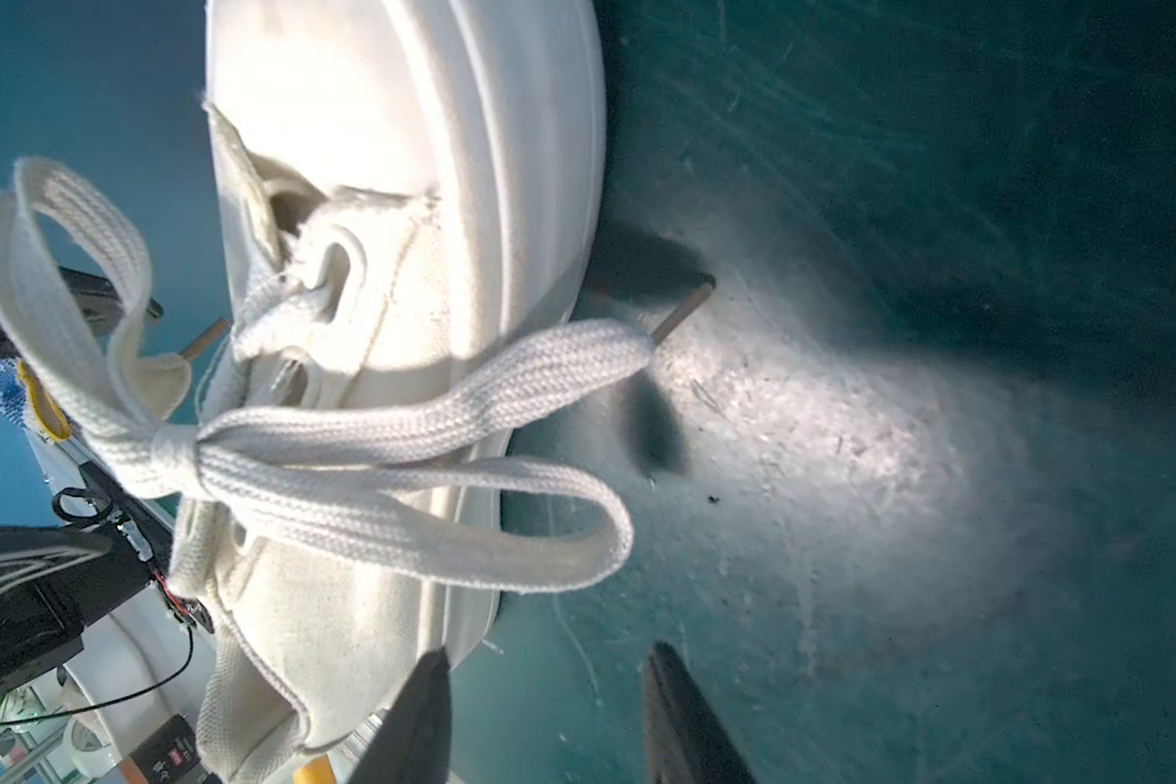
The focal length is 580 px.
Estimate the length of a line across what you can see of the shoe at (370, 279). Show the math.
Physical size ≈ 11.9 cm
Edges: (73, 419), (601, 172)
Size in pixels = sqrt((601 - 73)^2 + (419 - 172)^2) = 583 px
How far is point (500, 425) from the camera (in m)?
0.121
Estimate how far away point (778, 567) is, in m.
0.143
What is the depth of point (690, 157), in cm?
11.9
